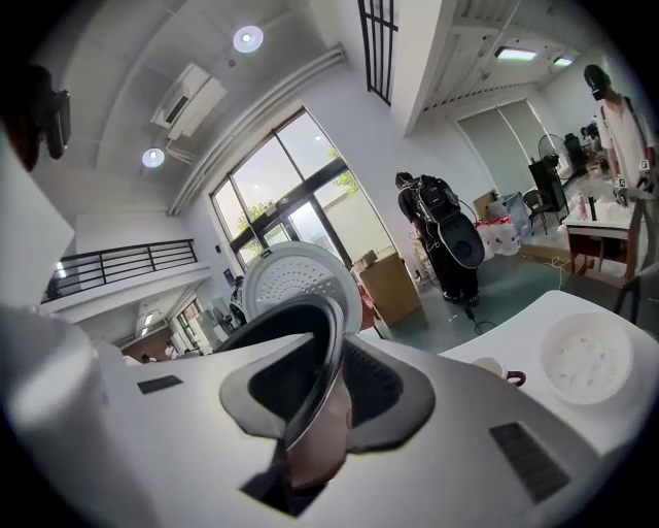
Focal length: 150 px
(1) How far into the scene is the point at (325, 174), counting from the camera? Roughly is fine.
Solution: ~292 centimeters
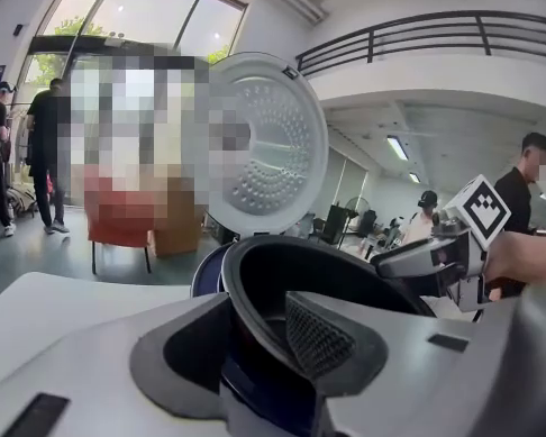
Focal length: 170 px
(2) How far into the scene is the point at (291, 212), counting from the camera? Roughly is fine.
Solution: ~29 centimeters
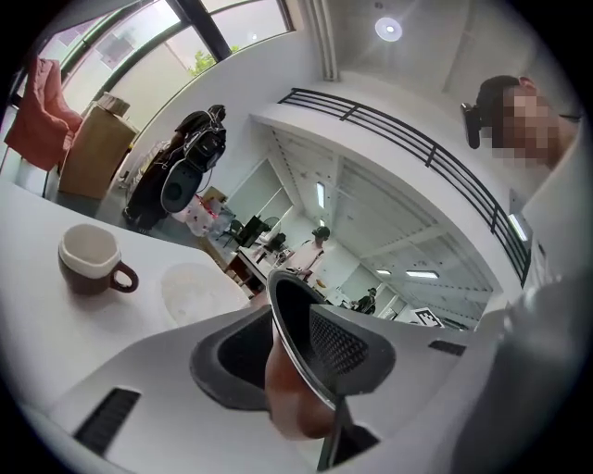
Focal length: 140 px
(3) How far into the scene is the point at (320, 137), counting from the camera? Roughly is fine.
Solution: ~172 centimeters
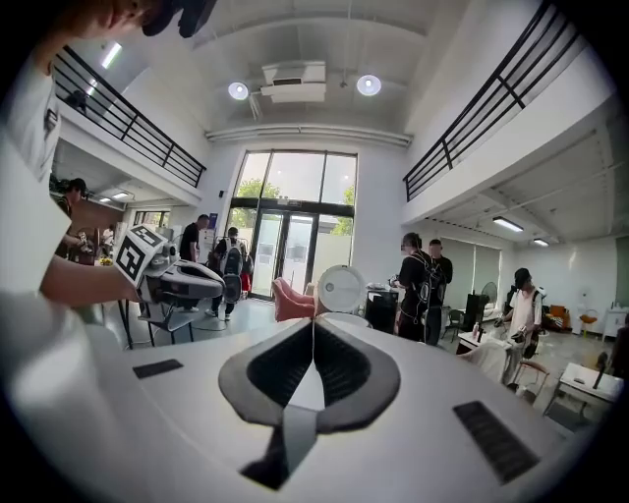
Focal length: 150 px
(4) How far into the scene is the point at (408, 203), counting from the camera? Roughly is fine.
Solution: ~297 centimeters
